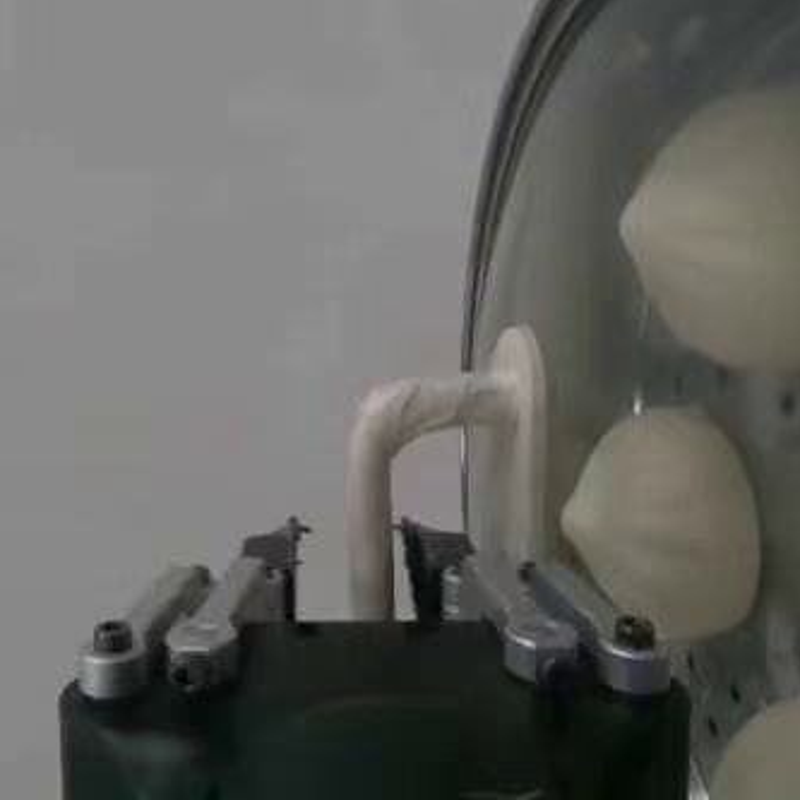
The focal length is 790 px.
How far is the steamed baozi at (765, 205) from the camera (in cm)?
20.0
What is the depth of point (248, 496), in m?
0.482
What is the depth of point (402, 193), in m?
0.489
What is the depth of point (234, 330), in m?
0.482
